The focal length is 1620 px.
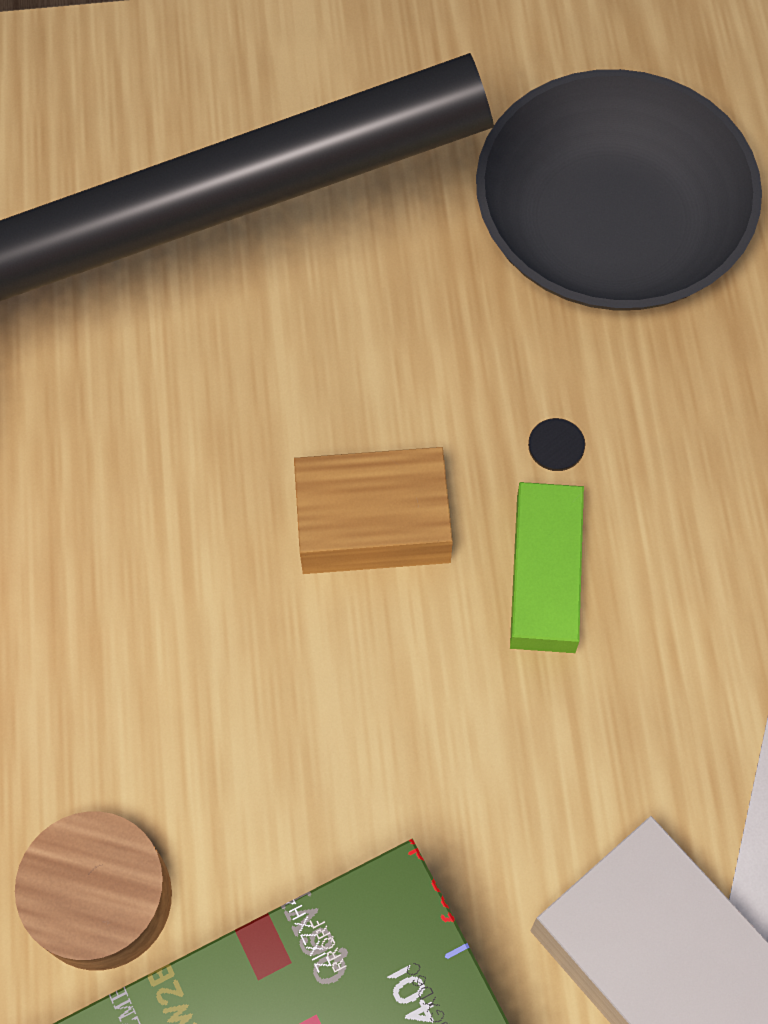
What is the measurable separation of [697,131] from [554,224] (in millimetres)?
61

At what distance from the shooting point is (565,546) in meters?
0.513

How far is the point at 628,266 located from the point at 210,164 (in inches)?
6.85

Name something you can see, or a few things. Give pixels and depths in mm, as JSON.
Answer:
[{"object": "block", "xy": [373, 510], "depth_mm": 511}]

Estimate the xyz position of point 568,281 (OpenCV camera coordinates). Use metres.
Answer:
(0.064, -0.080, 0.558)

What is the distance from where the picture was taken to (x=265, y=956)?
0.417 m

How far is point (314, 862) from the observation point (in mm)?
487

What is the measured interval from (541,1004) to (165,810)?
0.126 metres

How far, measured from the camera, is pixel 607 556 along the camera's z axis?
1.723 feet

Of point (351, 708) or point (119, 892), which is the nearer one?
point (119, 892)

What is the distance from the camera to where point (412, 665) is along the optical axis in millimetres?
511

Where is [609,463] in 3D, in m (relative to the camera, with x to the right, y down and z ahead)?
(0.075, -0.016, 0.538)

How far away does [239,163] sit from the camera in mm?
453

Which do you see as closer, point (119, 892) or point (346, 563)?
point (119, 892)

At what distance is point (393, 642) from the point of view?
0.514 metres

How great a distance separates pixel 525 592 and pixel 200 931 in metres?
0.142

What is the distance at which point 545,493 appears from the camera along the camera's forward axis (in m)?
0.521

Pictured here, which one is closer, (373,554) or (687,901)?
(687,901)
